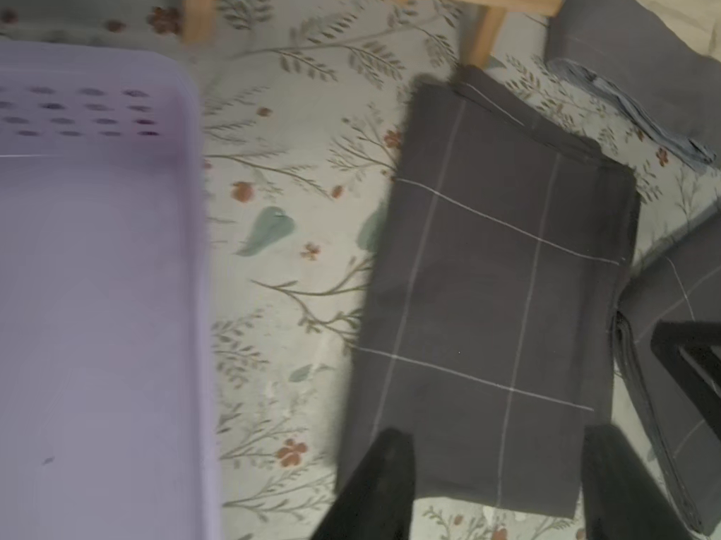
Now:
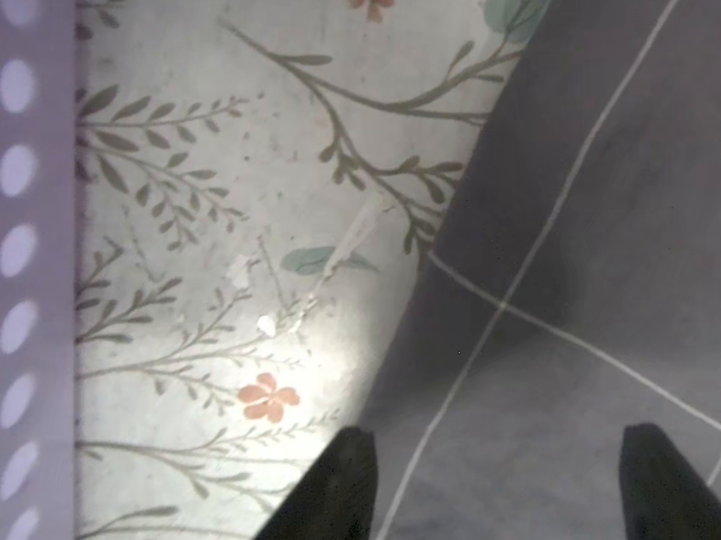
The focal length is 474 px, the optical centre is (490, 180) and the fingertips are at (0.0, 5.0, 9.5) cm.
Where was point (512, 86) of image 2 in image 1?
[375, 269]
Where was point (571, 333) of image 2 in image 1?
[426, 362]
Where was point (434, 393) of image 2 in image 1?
[373, 410]
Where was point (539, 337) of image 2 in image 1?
[412, 368]
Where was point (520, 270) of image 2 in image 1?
[397, 340]
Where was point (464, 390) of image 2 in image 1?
[385, 404]
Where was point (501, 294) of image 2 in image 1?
[392, 351]
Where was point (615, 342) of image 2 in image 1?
[445, 361]
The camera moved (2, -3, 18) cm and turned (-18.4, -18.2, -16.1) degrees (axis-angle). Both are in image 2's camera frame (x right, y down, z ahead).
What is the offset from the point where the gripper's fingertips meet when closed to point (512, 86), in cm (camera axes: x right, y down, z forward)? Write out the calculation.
Same point in image 1: (375, 269)
Lens distortion: small, but non-square pixels can throw off triangulation
Depth by eye: about 11.8 cm
Right of the camera = (x - centre x) * depth / focal length = (512 - 490) * 11.8 / 474 = 0.5 cm
Down from the camera = (y - centre y) * depth / focal length = (86 - 180) * 11.8 / 474 = -2.3 cm
From the fingertips = (right, down, depth) - fingertips = (0.5, -2.3, 11.8) - (0.0, 5.0, 9.5) = (0.5, -7.3, 2.3) cm
Is that point where the fingertips would close? no
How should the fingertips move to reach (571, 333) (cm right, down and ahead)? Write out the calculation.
Same point in image 1: (426, 362)
Lens distortion: small, but non-square pixels can throw off triangulation
Depth by eye: about 12.3 cm
Right of the camera: about 2.1 cm
Down from the camera: about 3.7 cm
From the fingertips = (right, down, depth) - fingertips = (2.1, 3.7, 12.3) - (0.0, 5.0, 9.5) = (2.1, -1.3, 2.8) cm
Is that point where the fingertips would close? no
